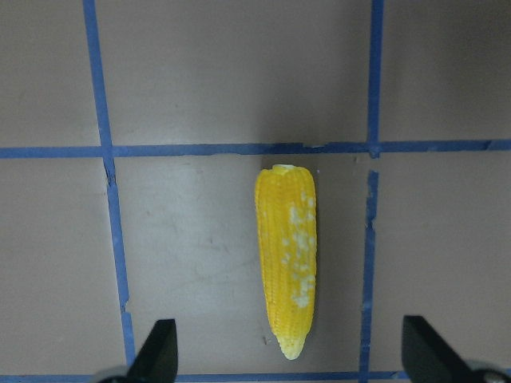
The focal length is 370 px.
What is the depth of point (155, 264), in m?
0.36
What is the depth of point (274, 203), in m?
0.30
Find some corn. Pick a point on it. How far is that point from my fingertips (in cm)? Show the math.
Where the fingertips would meet: pixel (286, 325), depth ≈ 16.0 cm
Corn: pixel (284, 187), depth ≈ 29.6 cm
Forward = object depth - fingertip depth = 29.6 - 16.0 = 13.6 cm
Right of the fingertips ≈ 0.9 cm
Down from the fingertips ≈ -6.2 cm
Distance = √(forward² + right² + down²) = √(13.6² + 0.9² + (-6.2)²) = 15.0 cm
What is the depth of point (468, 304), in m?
0.37
